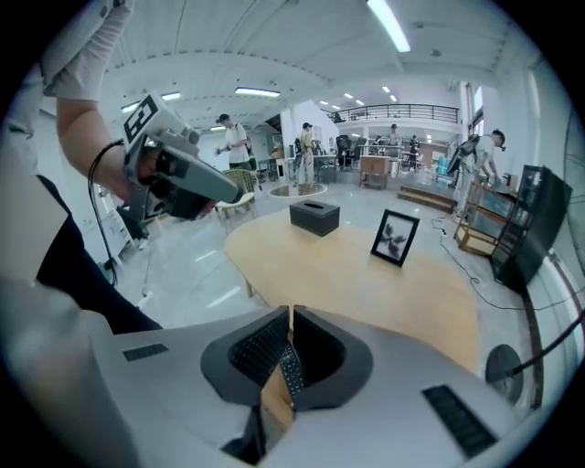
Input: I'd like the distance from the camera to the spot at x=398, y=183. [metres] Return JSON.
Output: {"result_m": 2.8}
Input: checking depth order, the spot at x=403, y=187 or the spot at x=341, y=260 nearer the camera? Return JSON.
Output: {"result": "spot at x=341, y=260"}
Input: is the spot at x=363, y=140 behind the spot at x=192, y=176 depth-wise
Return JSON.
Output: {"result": true}
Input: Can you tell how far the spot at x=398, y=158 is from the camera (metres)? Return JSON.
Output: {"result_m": 2.9}
